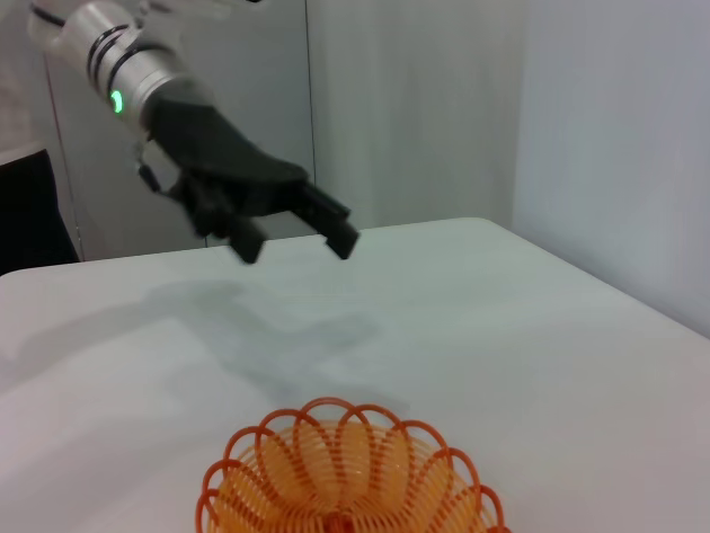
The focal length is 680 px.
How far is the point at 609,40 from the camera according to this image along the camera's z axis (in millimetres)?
706

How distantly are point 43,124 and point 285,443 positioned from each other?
1.488 metres

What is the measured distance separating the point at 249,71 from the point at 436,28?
0.803 meters

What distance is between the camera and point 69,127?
1647 millimetres

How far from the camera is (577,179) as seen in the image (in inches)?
30.74

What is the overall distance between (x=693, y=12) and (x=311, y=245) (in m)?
0.461

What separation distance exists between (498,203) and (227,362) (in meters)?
0.553

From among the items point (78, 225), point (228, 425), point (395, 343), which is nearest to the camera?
point (228, 425)

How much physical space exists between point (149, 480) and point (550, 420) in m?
0.274

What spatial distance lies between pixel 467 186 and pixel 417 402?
623mm

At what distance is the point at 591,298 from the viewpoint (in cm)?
68.4

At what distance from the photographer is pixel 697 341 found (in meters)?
0.601

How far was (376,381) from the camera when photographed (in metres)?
0.536

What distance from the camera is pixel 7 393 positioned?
0.521 metres

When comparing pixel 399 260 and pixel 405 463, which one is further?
pixel 399 260

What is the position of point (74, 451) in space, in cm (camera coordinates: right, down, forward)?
(-18.4, 12.2, 45.6)

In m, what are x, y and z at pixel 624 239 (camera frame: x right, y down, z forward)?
(0.284, -0.028, 0.718)

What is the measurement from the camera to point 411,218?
130.2 cm

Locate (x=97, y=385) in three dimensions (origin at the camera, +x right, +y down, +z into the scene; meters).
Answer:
(-0.197, 0.092, 0.530)

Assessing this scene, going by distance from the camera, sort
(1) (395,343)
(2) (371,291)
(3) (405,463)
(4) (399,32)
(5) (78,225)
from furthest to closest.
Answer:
(5) (78,225), (4) (399,32), (2) (371,291), (1) (395,343), (3) (405,463)

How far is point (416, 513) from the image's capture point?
35.7cm

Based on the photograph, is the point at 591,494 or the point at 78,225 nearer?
the point at 591,494

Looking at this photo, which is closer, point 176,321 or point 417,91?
point 176,321
